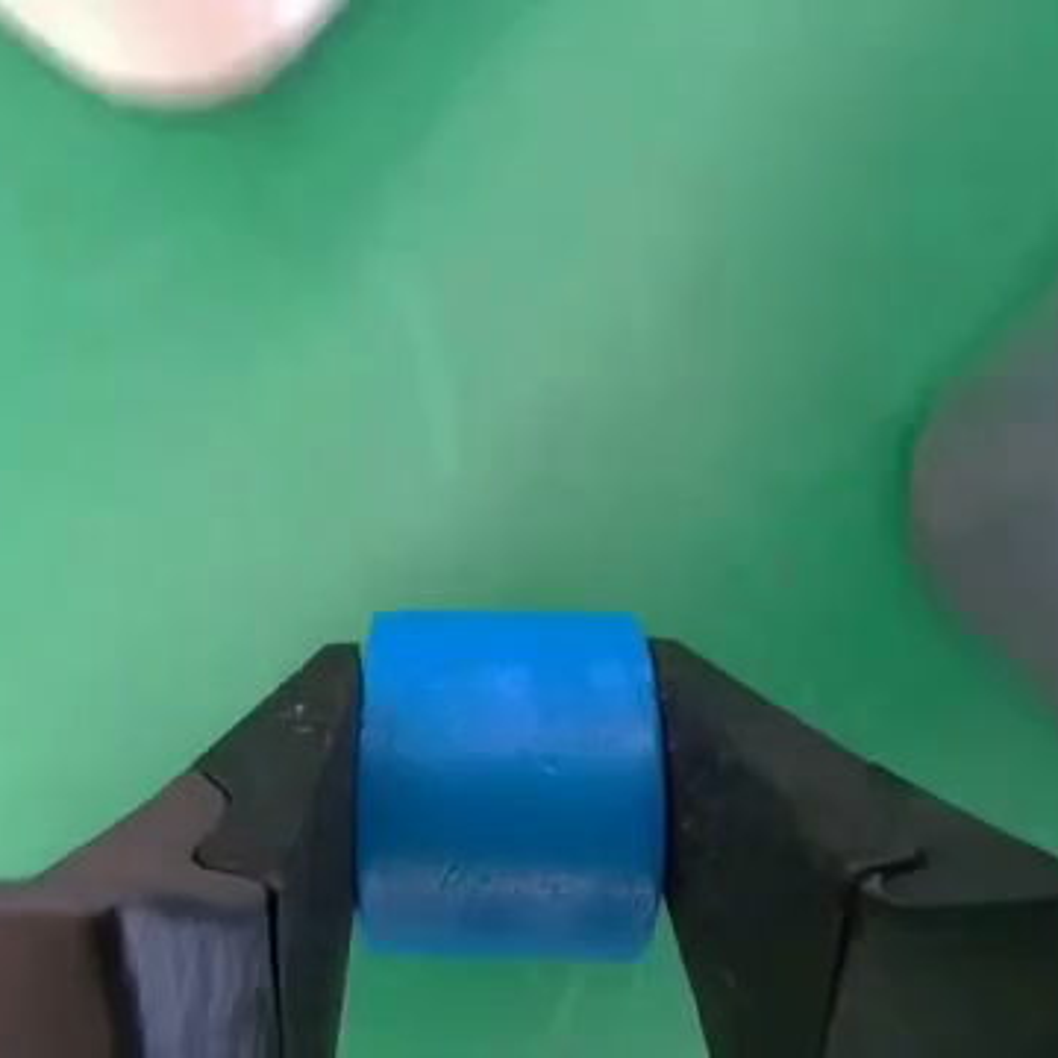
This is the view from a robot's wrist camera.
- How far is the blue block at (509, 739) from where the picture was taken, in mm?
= 85
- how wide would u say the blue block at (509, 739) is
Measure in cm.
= 2.7
